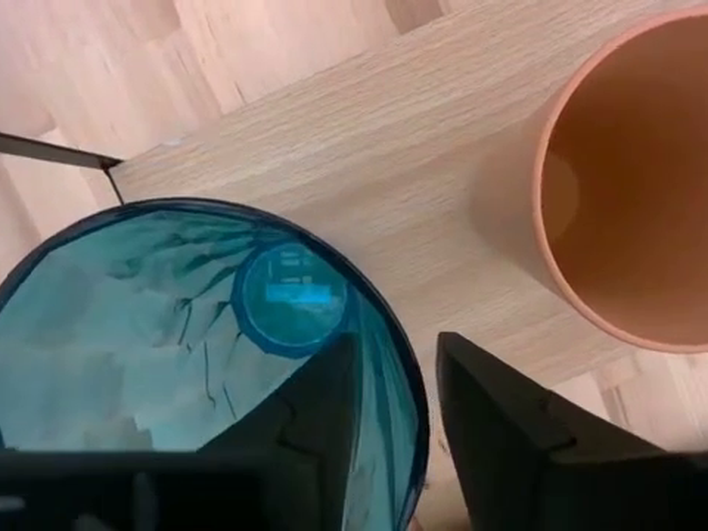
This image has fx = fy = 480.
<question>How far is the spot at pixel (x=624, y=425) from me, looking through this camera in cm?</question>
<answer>29.9</answer>
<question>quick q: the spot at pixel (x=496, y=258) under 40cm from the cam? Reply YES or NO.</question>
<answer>YES</answer>
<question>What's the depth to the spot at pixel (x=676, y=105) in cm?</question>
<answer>15.5</answer>
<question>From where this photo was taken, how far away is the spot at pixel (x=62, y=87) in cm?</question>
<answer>27.5</answer>
